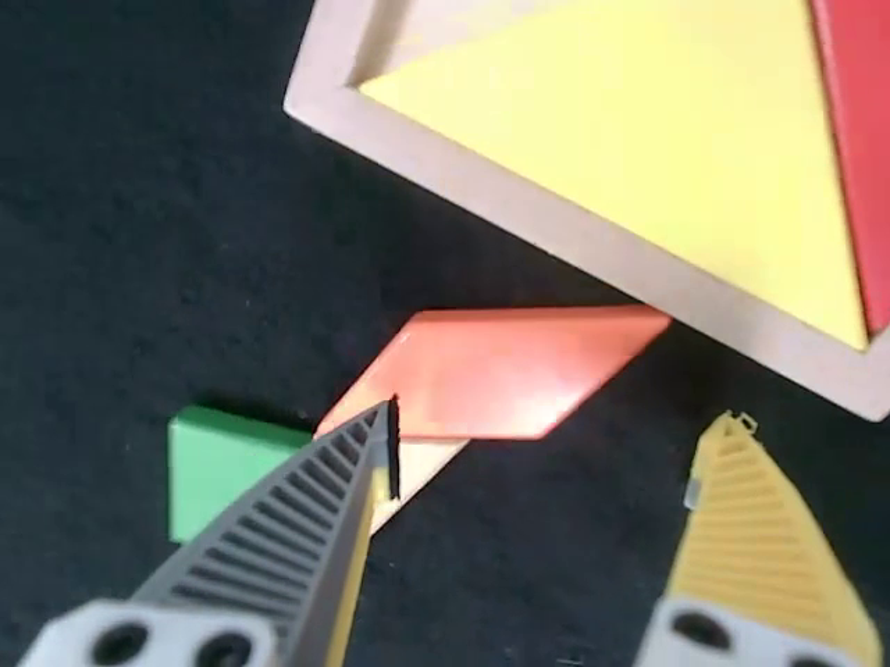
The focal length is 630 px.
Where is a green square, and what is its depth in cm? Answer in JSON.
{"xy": [224, 460], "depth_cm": 14.3}
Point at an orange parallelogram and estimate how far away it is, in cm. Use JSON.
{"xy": [508, 367], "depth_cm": 12.4}
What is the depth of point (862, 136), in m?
0.099
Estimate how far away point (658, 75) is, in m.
0.104
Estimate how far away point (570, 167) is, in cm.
11.2
